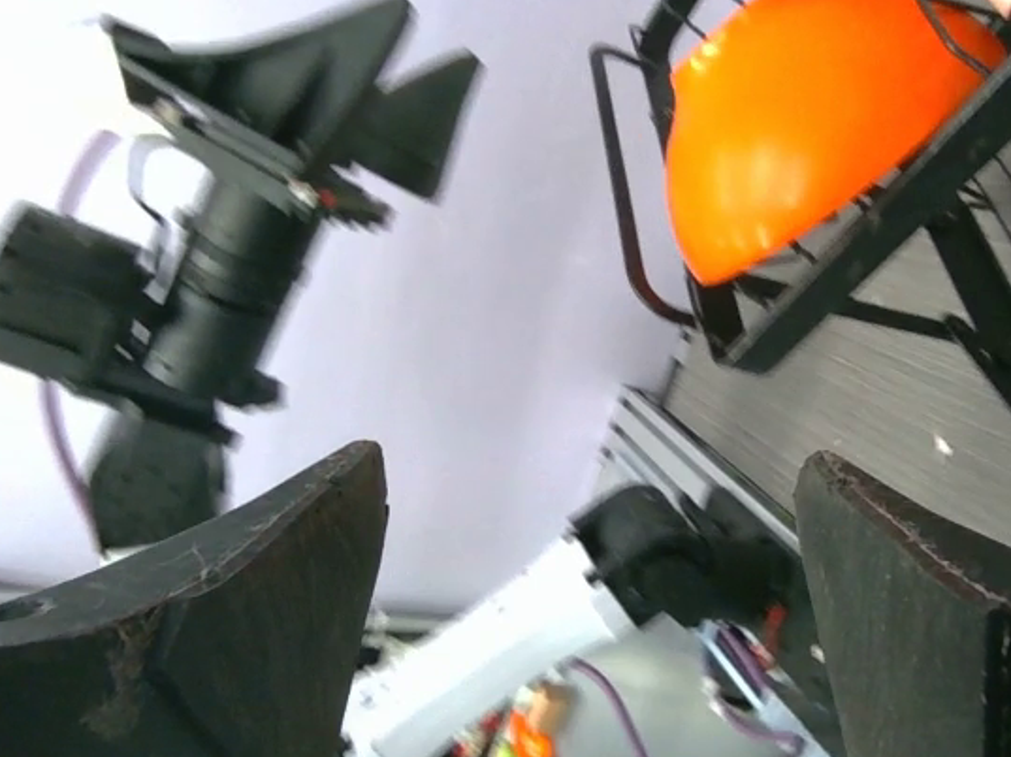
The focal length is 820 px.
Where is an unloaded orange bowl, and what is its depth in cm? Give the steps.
Position in the image: (823, 85)
Endpoints: (669, 199), (922, 10)
Span in the image = sqrt((922 - 669)^2 + (199 - 10)^2) = 316 px
True span: about 8.7 cm
Distance = focal length * true span / span in the image = 820 * 8.7 / 316 = 22.6 cm
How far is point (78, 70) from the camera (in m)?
0.38
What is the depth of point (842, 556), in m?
0.12
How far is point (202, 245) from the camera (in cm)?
36.8
